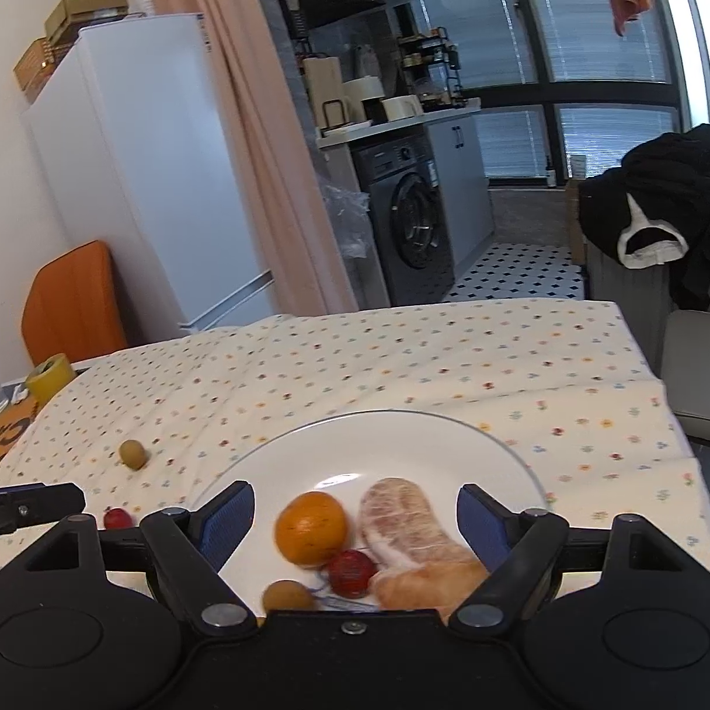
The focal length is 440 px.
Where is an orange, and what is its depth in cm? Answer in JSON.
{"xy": [309, 528], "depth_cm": 21.9}
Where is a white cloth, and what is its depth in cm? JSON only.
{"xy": [400, 361], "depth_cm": 39.2}
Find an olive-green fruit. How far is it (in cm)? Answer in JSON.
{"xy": [132, 454], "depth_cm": 34.9}
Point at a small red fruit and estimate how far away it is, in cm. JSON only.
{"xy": [352, 573], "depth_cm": 20.3}
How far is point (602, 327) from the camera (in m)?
0.36
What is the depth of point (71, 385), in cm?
52.8
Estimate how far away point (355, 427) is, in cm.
27.8
